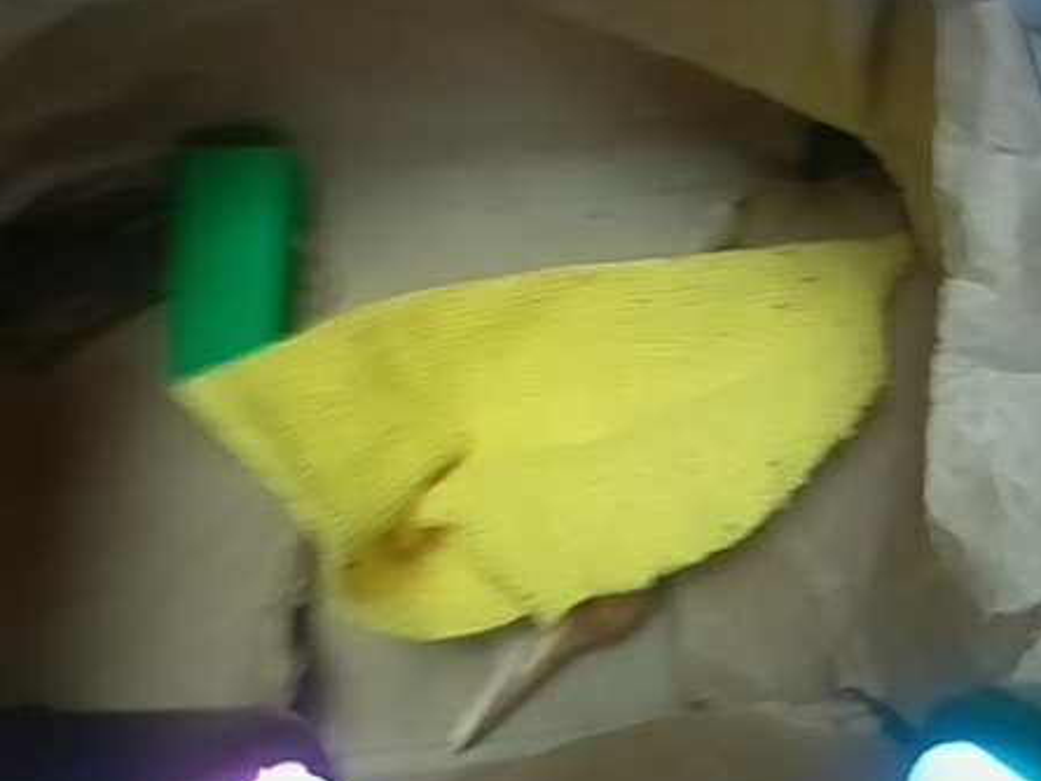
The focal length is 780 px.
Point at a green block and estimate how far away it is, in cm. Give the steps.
Position in the image: (232, 249)
Edge pixels: (166, 252), (299, 260)
Span in pixels = √((299 − 166)² + (260 − 252)²) = 133 px
Physical span ≈ 3.5 cm
Distance from the camera = focal length × physical span / span in pixels = 780 × 3.5 / 133 = 20.5 cm
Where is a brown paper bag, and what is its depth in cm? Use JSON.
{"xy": [986, 386], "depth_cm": 12.0}
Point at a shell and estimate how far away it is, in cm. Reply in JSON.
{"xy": [548, 660], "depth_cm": 21.0}
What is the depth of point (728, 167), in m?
0.216
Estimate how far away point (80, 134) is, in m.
0.185
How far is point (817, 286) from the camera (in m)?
0.199
